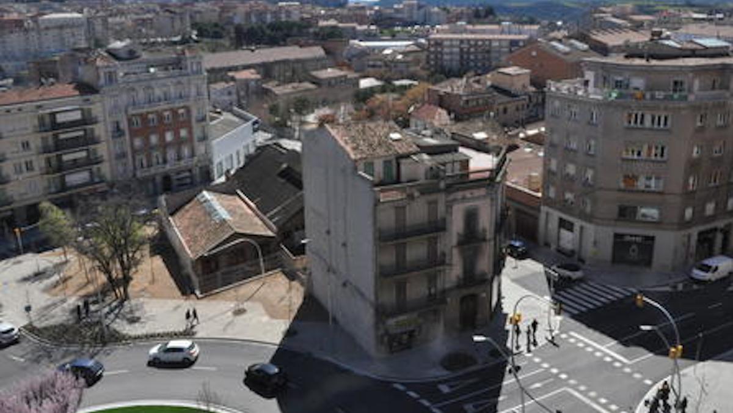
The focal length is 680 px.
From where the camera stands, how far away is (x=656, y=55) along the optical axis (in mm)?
65500

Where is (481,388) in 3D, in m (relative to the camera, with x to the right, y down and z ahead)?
(7.85, 12.41, 46.16)

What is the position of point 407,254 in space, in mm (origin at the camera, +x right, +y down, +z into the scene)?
(2978, 3485, 48906)

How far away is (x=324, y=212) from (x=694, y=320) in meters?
31.2

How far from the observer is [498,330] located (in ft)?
177

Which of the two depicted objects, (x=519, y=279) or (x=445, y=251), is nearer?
(x=445, y=251)

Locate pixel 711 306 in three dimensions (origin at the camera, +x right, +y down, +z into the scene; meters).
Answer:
(28.93, 8.40, 56.81)

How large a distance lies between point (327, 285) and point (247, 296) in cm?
888

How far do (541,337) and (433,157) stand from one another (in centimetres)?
1649

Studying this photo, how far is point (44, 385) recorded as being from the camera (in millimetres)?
40281

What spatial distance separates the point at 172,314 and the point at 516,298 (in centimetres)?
3006

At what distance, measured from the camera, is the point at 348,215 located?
1999 inches

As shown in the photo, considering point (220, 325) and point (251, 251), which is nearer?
point (220, 325)

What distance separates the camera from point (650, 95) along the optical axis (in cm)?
6019

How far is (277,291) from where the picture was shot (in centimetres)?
6247

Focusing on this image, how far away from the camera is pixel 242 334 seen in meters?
54.6

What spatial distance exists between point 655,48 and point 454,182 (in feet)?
98.9

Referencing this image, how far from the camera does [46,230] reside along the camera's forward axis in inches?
2714

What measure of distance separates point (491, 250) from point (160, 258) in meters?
38.2

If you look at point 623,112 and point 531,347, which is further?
point 623,112

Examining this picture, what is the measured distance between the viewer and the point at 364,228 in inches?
1905
